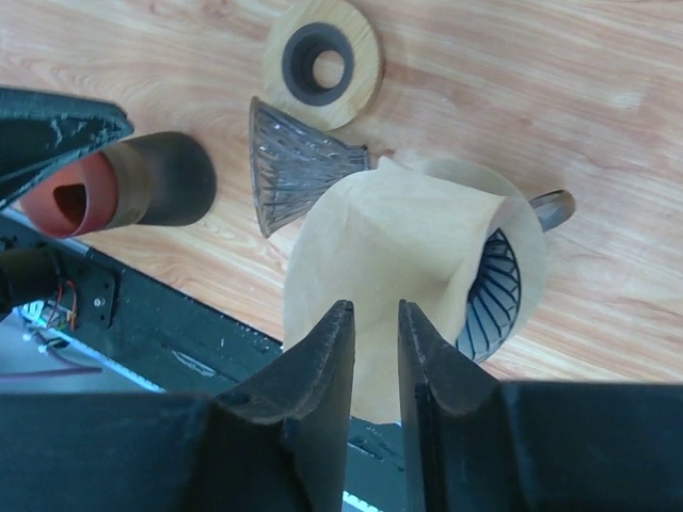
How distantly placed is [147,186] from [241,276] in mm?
124

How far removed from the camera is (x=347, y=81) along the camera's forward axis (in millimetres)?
351

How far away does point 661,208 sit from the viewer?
302 mm

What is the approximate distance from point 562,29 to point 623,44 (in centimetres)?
4.1

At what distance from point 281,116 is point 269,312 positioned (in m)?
0.195

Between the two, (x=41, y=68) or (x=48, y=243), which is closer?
(x=41, y=68)

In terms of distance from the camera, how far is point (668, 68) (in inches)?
11.17

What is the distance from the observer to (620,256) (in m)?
0.319

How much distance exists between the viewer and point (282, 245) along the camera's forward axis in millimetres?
430

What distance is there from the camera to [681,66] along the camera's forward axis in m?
0.281

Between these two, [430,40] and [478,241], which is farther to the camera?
[430,40]

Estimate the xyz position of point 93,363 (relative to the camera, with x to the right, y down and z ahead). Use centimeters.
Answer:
(-29.0, 12.6, 55.7)

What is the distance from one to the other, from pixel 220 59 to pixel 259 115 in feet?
0.423

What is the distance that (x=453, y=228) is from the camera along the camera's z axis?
0.550ft

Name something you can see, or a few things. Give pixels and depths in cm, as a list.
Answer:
- dripper (498, 288): 21.1 cm
- coffee filter (386, 240): 18.0 cm

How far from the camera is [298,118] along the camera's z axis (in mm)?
370

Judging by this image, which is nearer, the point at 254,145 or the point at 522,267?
the point at 522,267

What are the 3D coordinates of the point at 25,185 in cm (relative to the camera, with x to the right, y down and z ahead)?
(-10.9, -2.4, 16.5)
